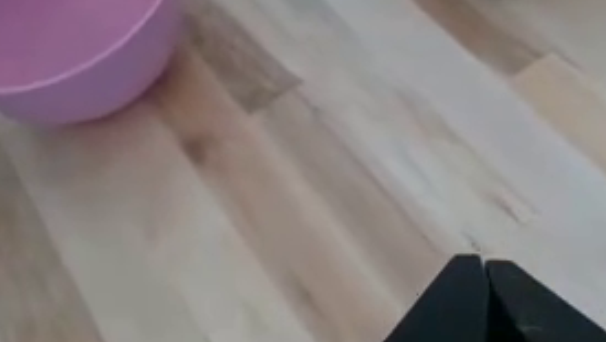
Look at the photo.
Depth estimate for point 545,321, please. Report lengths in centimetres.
7.8 centimetres
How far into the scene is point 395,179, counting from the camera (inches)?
15.6 inches
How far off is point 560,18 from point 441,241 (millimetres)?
169 millimetres
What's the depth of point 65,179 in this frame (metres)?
0.455 metres
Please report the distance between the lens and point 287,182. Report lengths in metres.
0.415 metres
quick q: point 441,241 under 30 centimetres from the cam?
No
